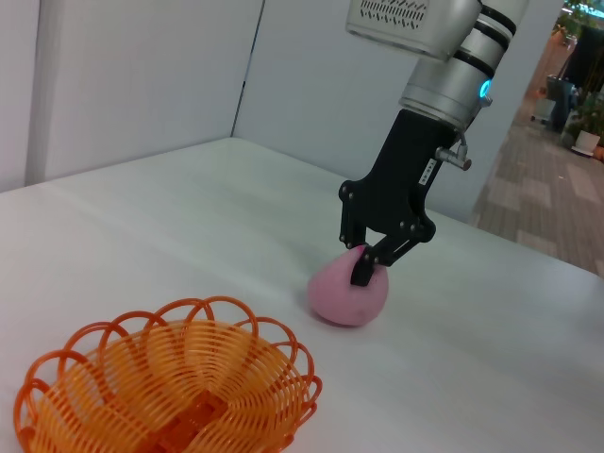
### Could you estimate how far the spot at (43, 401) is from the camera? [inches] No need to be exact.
About 11 inches

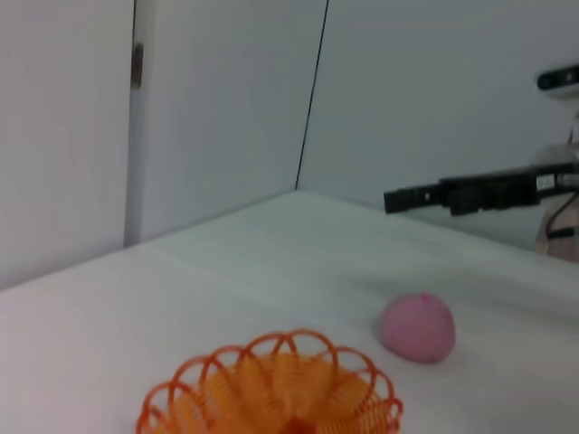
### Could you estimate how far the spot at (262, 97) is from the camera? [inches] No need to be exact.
About 31 inches

